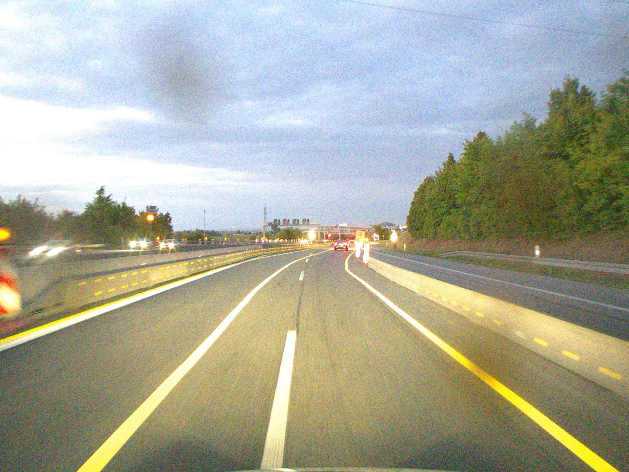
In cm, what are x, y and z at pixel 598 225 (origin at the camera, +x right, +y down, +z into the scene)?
(1646, -57, 3666)

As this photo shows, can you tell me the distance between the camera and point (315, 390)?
6553mm

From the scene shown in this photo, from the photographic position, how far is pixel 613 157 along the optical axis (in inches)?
1379

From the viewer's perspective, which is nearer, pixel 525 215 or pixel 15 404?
pixel 15 404

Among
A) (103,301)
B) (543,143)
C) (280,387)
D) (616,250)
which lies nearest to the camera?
(280,387)

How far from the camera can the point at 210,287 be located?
63.3ft

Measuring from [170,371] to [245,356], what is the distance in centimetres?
129

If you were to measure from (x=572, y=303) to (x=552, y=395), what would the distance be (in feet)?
33.7

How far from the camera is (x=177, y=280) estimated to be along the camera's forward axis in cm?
2201

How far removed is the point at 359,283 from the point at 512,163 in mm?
43236

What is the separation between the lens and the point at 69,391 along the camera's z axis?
6.28 meters

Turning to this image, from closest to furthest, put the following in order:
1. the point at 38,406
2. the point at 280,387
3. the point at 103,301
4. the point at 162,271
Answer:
the point at 38,406 < the point at 280,387 < the point at 103,301 < the point at 162,271

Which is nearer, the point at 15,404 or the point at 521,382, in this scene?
the point at 15,404

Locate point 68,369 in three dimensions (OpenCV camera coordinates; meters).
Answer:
(-2.84, 1.47, 7.37)

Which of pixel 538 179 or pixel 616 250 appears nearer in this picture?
pixel 616 250

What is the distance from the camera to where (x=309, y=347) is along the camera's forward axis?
8.97m

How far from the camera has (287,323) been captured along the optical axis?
11366 mm

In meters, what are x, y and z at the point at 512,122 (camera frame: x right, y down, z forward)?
(18.67, -10.20, 59.58)

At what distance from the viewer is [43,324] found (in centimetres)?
1073

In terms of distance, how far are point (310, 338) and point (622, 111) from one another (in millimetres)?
33696

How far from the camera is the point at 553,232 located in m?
42.0

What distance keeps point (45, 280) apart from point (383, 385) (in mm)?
8871

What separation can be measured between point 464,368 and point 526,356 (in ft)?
4.34
